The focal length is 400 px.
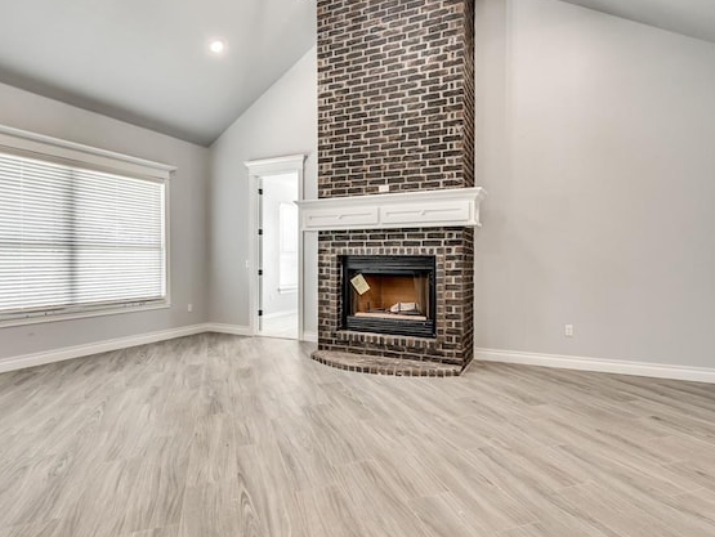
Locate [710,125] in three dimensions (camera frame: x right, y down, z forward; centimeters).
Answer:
(305, -123, 328)

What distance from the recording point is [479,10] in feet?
13.5

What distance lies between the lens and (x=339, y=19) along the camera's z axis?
4326 mm

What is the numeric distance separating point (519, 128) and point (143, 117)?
4.48m

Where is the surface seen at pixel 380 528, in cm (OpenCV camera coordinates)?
(9, 102, 158)

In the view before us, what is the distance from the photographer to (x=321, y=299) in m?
4.49

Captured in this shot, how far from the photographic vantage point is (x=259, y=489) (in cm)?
186

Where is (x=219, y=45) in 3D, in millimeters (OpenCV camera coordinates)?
(-1585, -2576, 4606)

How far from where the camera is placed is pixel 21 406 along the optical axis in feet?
9.89

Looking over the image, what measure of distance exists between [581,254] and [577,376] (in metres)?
1.15

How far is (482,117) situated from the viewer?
13.6 ft

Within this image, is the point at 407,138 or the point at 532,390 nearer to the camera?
the point at 532,390

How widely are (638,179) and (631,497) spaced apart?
114 inches

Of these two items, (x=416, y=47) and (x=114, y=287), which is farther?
(x=114, y=287)

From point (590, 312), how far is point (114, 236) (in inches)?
212

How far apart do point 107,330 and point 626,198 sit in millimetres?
5752

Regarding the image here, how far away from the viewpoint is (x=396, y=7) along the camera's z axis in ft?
13.1

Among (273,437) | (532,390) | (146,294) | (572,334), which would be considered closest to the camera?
(273,437)

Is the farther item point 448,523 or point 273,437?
point 273,437

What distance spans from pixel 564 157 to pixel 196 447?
12.8 feet

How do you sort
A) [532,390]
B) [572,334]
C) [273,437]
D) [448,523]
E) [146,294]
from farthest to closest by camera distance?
1. [146,294]
2. [572,334]
3. [532,390]
4. [273,437]
5. [448,523]

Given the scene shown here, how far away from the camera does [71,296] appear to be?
177 inches

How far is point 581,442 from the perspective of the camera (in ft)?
7.45
